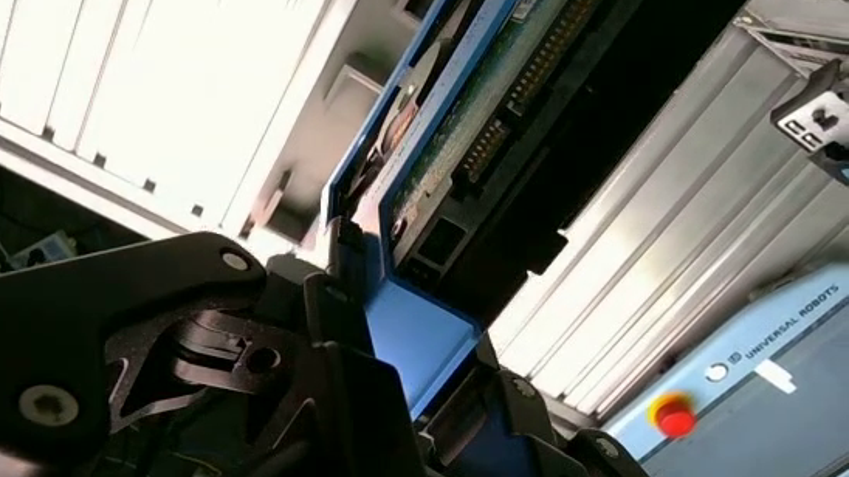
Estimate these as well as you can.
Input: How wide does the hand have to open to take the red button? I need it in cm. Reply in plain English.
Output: The width across the red button works out to 3.0 centimetres.
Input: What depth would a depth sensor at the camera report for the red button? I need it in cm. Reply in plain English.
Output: The camera depth at the red button is 50.5 centimetres.
